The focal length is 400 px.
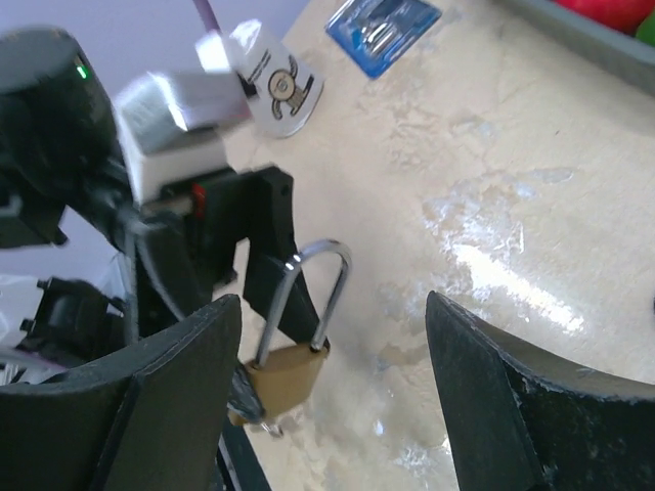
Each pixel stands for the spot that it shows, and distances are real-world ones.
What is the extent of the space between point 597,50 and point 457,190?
12.9 centimetres

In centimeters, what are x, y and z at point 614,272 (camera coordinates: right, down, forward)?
(16.6, 1.2, 23.7)

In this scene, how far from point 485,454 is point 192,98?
15.9 cm

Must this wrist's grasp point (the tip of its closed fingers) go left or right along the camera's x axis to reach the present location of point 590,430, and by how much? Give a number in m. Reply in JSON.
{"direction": "right", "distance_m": 0.034}

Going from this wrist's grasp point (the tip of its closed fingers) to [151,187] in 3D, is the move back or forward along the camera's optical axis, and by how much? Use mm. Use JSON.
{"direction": "forward", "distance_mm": 47}

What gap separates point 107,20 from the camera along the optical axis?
58.4 cm

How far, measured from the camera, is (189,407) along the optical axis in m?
0.096

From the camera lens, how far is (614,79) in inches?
11.21

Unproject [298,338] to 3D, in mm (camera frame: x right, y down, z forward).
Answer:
(-25, 57, 265)

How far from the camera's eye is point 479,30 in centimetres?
39.2

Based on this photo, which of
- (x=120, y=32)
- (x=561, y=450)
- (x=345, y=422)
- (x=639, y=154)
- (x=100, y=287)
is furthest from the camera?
(x=100, y=287)

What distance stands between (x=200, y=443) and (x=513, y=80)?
0.361 metres

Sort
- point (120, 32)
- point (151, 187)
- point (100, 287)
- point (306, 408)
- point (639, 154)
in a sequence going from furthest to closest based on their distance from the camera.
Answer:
point (100, 287), point (120, 32), point (306, 408), point (639, 154), point (151, 187)

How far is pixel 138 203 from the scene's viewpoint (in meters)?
0.199

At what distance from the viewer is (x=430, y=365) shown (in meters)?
0.286

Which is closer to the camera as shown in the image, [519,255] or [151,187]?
[151,187]

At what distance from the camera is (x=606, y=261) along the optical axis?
0.795 ft

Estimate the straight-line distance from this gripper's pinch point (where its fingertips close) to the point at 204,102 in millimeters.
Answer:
97

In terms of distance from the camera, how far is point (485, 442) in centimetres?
8.7

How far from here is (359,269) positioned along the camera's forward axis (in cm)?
36.5

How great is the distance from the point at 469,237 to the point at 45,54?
0.282 metres

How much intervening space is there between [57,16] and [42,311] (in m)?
0.421

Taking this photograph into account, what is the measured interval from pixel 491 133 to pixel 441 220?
8.5 centimetres

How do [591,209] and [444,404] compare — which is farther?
[591,209]

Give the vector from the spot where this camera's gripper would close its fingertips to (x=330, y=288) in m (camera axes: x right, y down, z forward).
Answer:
(-0.004, 0.017, 0.230)

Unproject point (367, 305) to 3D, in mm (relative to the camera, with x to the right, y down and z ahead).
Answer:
(27, 45, 343)

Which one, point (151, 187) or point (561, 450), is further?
point (151, 187)
